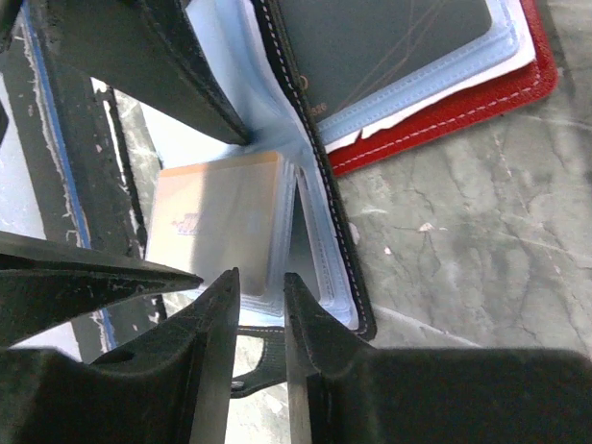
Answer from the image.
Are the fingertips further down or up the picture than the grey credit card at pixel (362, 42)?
down
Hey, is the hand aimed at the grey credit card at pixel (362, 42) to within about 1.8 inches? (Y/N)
N
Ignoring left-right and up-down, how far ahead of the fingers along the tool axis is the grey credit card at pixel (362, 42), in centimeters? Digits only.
4.9
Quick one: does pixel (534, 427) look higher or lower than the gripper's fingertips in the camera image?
lower
